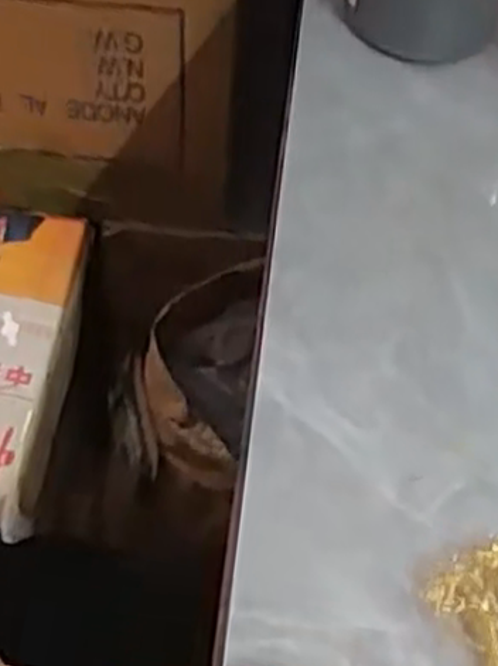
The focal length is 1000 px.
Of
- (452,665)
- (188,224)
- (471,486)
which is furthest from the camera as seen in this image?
(188,224)

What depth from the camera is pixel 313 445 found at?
0.396m

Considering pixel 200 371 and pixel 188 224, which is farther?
pixel 188 224

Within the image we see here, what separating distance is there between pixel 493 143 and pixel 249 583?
266mm

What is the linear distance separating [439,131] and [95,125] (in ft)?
1.219

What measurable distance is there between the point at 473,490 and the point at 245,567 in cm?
9.4

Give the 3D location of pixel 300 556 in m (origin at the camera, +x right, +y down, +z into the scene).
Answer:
(0.019, 0.082, 0.367)

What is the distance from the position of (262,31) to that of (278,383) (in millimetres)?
744

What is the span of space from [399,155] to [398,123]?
0.068ft

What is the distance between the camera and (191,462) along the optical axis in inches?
29.49

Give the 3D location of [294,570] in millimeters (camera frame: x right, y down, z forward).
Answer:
(17, 87, 364)

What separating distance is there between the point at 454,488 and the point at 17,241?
20.07 inches

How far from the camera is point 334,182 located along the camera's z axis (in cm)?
48.7

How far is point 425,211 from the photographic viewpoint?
47.7 centimetres

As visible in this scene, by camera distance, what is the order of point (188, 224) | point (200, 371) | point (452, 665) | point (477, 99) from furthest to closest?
point (188, 224)
point (200, 371)
point (477, 99)
point (452, 665)

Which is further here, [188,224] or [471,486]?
[188,224]

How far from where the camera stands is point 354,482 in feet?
1.268

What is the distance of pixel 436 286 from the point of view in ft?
1.461

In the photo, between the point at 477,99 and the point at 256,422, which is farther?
the point at 477,99

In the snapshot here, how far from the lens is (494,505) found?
14.88 inches

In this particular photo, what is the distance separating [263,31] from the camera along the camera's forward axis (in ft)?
3.502

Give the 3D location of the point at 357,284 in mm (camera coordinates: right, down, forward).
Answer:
(49, -22, 444)

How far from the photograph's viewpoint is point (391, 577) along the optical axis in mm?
362
